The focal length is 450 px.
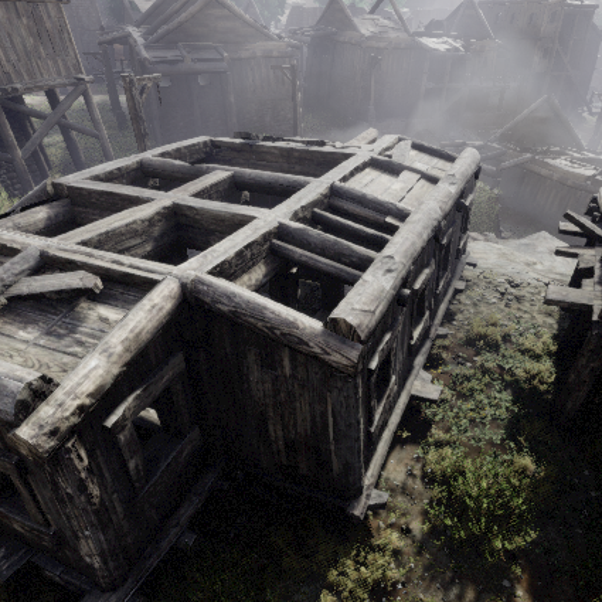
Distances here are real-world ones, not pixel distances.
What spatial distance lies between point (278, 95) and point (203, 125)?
5.51 m

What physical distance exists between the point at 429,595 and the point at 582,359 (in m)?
4.63

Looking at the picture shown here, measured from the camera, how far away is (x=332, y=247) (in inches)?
286

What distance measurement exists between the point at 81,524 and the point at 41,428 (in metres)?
1.39

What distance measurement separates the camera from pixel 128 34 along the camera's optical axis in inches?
1461

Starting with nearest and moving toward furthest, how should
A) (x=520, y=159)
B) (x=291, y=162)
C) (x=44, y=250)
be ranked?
(x=44, y=250) < (x=291, y=162) < (x=520, y=159)

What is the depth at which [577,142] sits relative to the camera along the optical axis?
107 feet

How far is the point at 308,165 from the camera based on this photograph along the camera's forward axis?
39.0ft

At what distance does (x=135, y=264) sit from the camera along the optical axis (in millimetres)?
6139

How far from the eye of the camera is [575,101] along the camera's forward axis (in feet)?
173

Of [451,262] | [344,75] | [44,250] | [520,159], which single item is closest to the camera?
[44,250]

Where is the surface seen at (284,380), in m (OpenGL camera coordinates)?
(-0.20, -1.07, -5.89)

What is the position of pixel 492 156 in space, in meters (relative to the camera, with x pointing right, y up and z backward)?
(12.91, 9.49, -30.71)

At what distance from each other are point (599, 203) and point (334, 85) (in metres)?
36.2

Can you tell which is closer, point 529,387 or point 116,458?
point 116,458

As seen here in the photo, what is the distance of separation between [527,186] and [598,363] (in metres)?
25.6

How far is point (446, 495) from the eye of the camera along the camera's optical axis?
698 cm

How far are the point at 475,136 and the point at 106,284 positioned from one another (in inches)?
1696

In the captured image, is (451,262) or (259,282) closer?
(259,282)

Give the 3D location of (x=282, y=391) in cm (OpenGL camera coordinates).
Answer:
(-23, -124, -599)

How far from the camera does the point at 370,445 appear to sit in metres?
6.45

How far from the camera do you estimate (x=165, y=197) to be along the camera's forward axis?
864 centimetres

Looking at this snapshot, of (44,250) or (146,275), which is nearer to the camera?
(146,275)
